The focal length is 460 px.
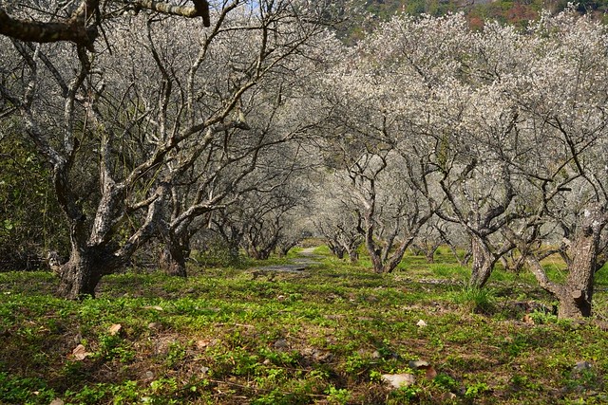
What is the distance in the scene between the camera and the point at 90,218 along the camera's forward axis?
17.0m

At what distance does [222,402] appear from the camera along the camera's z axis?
449 centimetres

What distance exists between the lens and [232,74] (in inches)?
650

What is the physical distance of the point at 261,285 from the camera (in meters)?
13.0

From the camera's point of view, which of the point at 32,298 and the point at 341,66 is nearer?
the point at 32,298

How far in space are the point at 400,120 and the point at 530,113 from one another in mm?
7254

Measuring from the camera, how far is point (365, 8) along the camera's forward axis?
43.3 feet

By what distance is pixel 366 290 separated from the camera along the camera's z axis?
13688mm

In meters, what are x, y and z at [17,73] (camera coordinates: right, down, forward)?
(-9.75, -4.40, 15.63)

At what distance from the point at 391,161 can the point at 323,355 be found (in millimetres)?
30302

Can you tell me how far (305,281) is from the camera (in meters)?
17.9

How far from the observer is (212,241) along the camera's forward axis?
32500 millimetres

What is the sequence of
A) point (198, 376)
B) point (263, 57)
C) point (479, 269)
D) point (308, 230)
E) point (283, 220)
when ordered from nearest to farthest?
point (198, 376) → point (263, 57) → point (479, 269) → point (283, 220) → point (308, 230)

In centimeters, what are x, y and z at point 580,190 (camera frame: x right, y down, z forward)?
(1491, -66, 2472)

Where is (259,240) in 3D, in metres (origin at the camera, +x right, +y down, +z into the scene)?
(-5.12, 4.41, 53.22)

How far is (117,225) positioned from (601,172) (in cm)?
1677

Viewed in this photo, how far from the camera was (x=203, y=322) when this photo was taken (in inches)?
247

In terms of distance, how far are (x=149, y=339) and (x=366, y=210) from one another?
19.2 m

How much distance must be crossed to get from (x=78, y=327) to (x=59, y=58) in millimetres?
14167

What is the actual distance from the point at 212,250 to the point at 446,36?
19039mm

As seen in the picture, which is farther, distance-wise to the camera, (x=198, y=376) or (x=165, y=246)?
(x=165, y=246)

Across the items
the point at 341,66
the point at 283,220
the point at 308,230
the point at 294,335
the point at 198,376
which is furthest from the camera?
the point at 308,230

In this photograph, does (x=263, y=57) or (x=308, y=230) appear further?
(x=308, y=230)
